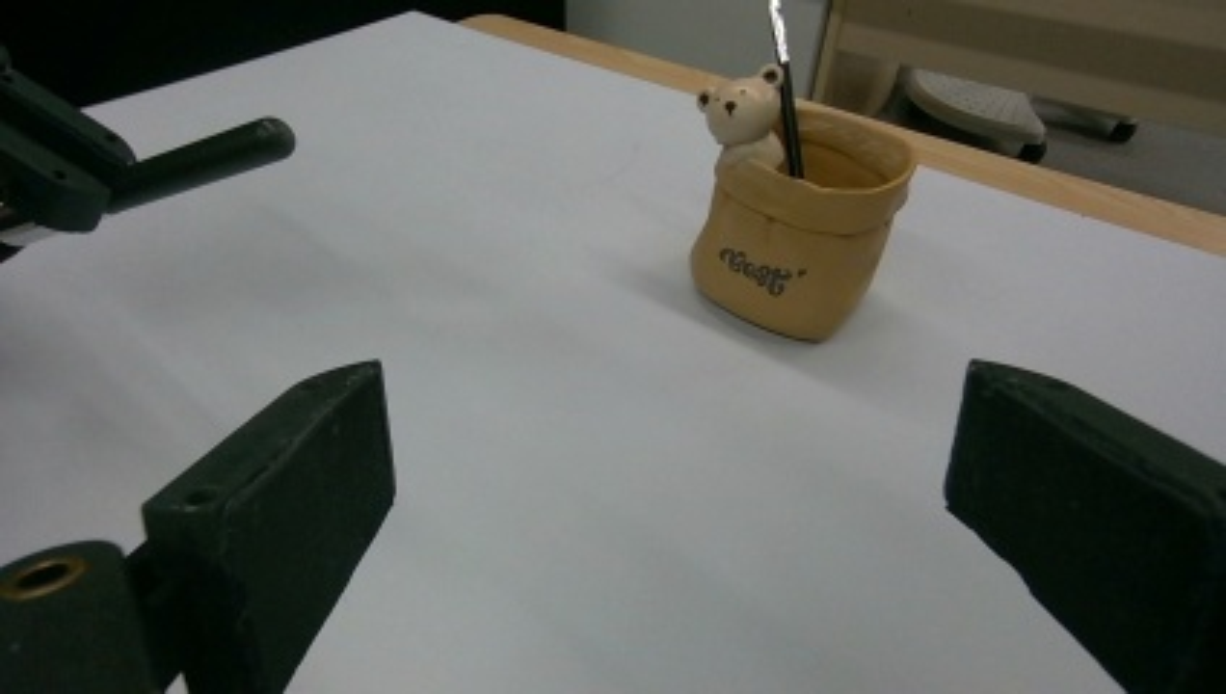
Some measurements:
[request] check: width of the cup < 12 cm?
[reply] Yep
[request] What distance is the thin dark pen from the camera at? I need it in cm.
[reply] 27.3 cm
